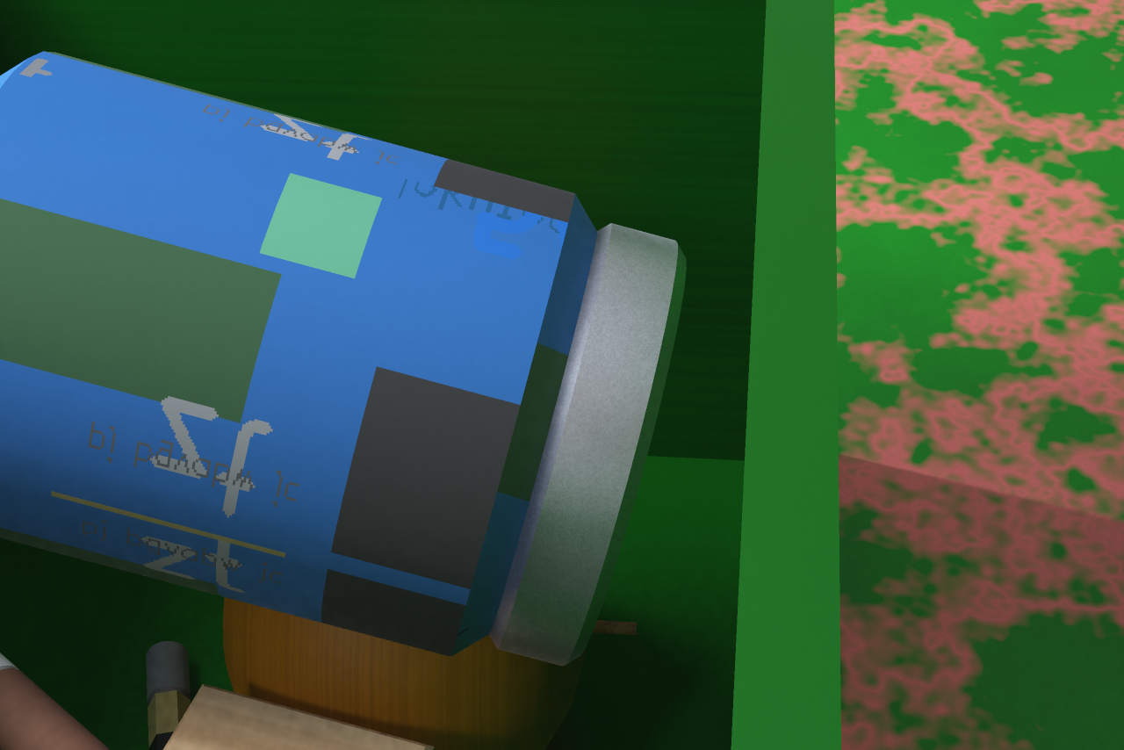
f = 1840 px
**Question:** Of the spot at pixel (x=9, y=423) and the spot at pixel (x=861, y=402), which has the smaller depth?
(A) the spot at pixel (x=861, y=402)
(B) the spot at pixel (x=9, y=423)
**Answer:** (B) the spot at pixel (x=9, y=423)

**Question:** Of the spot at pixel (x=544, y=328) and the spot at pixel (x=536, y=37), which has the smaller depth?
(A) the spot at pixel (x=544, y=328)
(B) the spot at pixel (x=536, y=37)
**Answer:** (A) the spot at pixel (x=544, y=328)

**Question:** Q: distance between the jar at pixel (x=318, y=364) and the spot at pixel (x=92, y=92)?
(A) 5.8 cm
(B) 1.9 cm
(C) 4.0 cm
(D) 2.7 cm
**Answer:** (A) 5.8 cm

